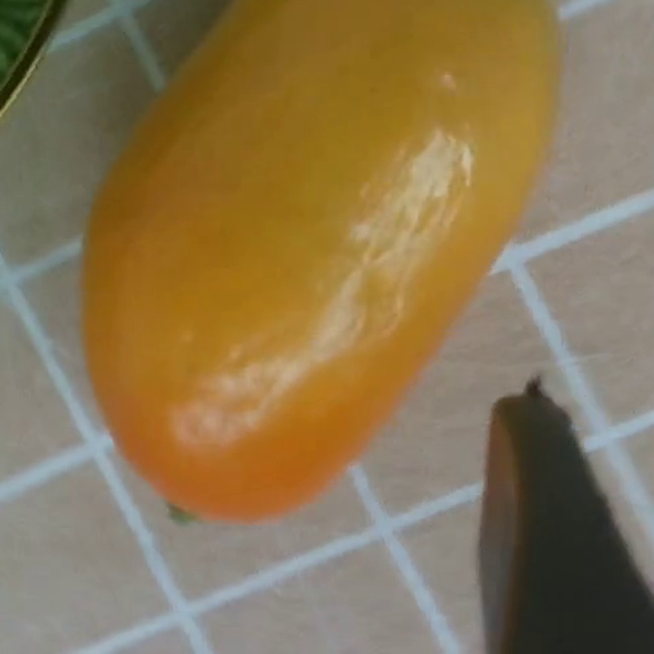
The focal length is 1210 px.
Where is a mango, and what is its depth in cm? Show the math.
Position in the image: (323, 186)
Opposite edges: (172, 80), (472, 295)
Apparent span = √((472 - 172)² + (295 - 80)²) = 369 px
Physical span ≈ 6.3 cm
Distance = focal length · physical span / apparent span = 1210 · 6.3 / 369 = 20.7 cm
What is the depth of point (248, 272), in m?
0.200
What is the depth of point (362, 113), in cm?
19.7
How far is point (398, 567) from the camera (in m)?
0.251
